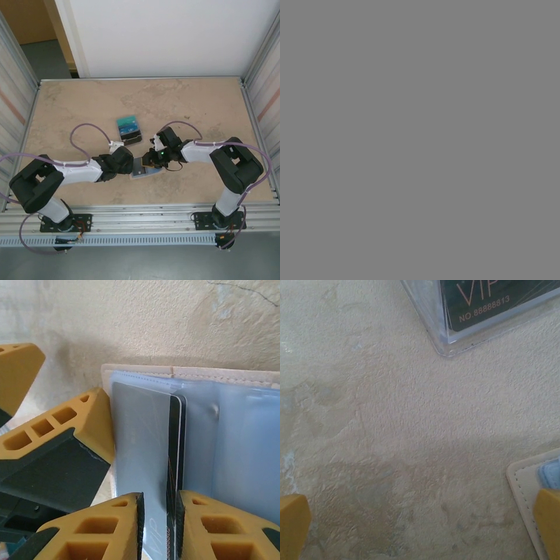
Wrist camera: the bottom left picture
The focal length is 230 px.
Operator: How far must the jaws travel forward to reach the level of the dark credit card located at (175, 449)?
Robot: About 13 millimetres
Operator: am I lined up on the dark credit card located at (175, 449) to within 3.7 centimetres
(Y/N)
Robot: Y
